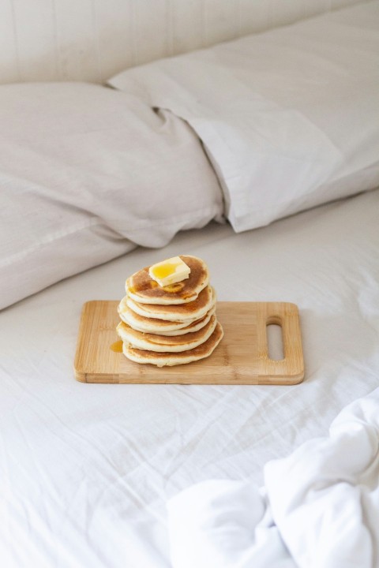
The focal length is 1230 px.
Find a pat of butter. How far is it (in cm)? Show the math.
Position in the image: (170, 271)
Edges: (150, 274), (189, 268)
Size in pixels = √((189 − 150)² + (274 − 268)²) = 39 px
Real size ≈ 4.5 cm
Depth = focal length × real size / size in pixels = 1230 × 4.5 / 39 = 141.9 cm
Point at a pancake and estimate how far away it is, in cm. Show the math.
Position in the image: (175, 356)
Edges: (128, 358), (217, 345)
Size in pixels = √((217 − 128)² + (358 − 345)²) = 90 px
Real size ≈ 10.4 cm
Depth = focal length × real size / size in pixels = 1230 × 10.4 / 90 = 142.1 cm
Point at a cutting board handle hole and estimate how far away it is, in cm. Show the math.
Position in the image: (275, 339)
Edges: (272, 317), (276, 360)
Size in pixels = √((276 − 272)² + (360 − 317)²) = 43 px
Real size ≈ 5.2 cm
Depth = focal length × real size / size in pixels = 1230 × 5.2 / 43 = 148.7 cm
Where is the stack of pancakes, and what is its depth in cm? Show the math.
Position in the image: (169, 318)
Edges: (122, 345), (215, 292)
Size in pixels = √((215 − 122)² + (345 − 292)²) = 107 px
Real size ≈ 12.2 cm
Depth = focal length × real size / size in pixels = 1230 × 12.2 / 107 = 140.2 cm
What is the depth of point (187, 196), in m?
1.634
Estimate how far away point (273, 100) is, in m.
1.709
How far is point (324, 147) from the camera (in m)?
1.690
